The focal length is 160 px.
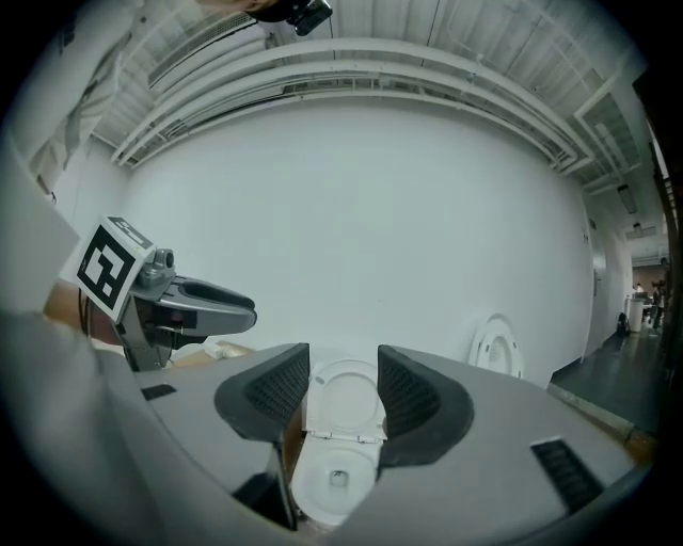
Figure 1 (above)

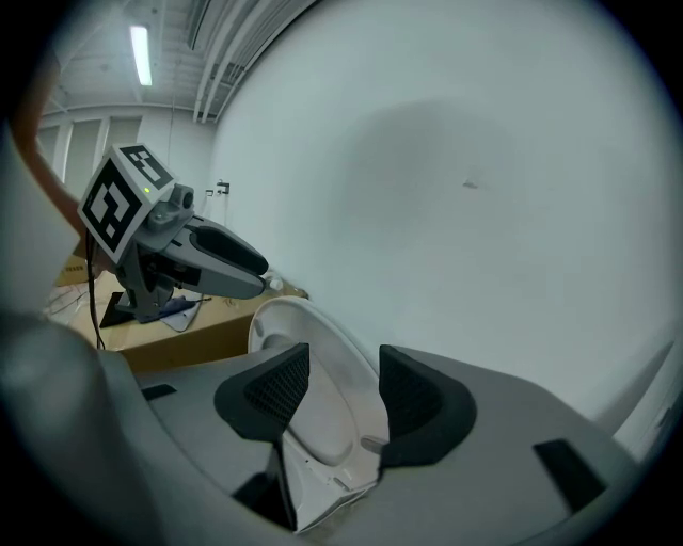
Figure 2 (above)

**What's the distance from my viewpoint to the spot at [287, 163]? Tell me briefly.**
It's about 57.1 cm away.

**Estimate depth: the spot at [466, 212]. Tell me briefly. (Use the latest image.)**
Around 24.4 cm.

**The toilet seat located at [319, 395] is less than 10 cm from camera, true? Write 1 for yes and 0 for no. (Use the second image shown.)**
0

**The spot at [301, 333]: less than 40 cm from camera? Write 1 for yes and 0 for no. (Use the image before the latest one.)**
0

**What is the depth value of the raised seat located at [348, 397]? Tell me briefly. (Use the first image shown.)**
Somewhere near 58.2 cm.

